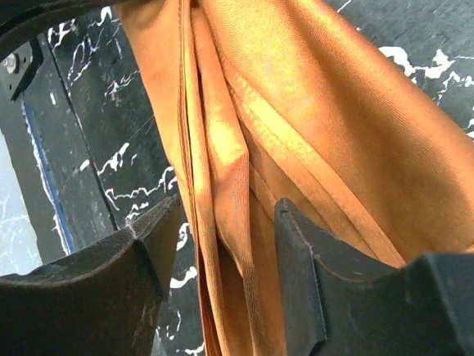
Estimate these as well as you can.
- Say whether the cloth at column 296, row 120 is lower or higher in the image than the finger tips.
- The cloth at column 296, row 120 is higher in the image.
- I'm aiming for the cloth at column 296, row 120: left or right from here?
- Right, that's it.
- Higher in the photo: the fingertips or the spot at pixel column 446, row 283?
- The fingertips are higher in the photo.
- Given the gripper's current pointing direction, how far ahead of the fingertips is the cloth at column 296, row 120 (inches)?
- Estimated 1.5 in.
